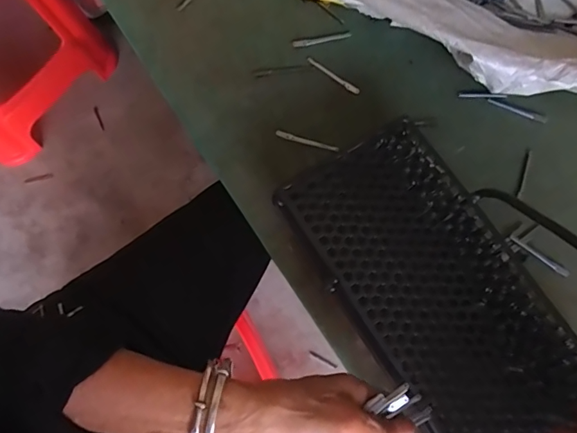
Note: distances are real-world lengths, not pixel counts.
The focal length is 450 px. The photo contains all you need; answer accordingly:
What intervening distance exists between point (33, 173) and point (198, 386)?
100.8cm

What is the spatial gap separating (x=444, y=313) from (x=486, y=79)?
23.6 centimetres

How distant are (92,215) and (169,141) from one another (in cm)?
25.5

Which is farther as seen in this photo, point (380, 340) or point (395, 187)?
point (380, 340)

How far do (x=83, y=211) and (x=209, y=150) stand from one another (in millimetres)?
727

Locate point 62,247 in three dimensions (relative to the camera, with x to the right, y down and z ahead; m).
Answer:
(-0.533, 0.072, 1.068)

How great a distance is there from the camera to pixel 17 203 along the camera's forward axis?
1.088 metres

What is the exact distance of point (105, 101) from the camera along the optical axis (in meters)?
1.143

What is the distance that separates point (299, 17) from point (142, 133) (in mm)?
693

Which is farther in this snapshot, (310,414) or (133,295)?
(133,295)

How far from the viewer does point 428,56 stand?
1.668ft

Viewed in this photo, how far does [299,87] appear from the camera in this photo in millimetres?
499

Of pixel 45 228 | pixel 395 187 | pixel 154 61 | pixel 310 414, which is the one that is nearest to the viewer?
pixel 310 414

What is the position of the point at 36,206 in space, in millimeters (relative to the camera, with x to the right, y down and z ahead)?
(-604, -24, 1083)

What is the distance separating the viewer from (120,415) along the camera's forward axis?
0.287 meters

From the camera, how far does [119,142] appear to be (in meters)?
1.121

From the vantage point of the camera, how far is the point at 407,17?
1.526 feet

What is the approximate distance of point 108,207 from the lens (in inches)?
42.57

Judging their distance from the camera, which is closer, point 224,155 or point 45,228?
point 224,155

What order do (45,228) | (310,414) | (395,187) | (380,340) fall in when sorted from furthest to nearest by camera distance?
1. (45,228)
2. (380,340)
3. (395,187)
4. (310,414)

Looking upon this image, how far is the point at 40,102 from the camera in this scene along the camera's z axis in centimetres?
102.6

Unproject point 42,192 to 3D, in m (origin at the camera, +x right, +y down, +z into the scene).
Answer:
(-0.592, -0.058, 1.087)

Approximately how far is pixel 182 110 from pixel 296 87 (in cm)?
12.8
